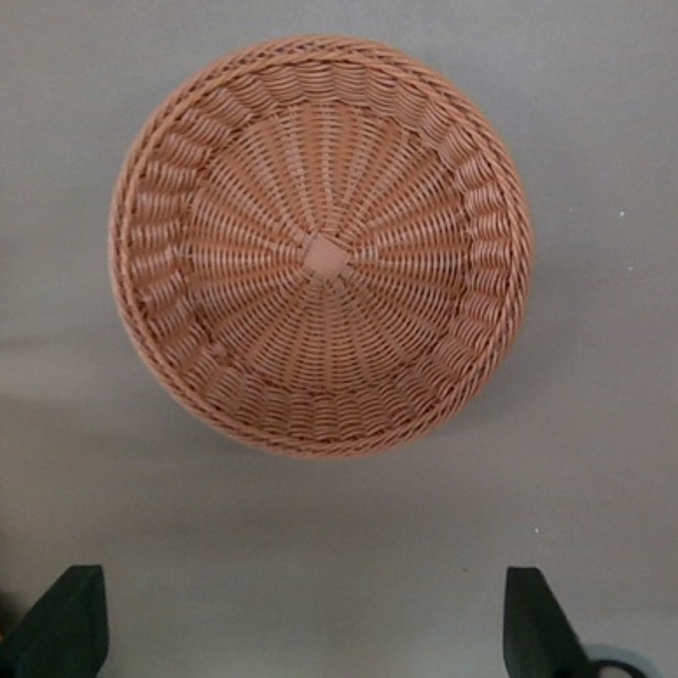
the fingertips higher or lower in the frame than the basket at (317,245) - lower
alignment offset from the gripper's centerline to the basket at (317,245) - 19 mm to the left, 79 mm up
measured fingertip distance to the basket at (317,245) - 370 mm
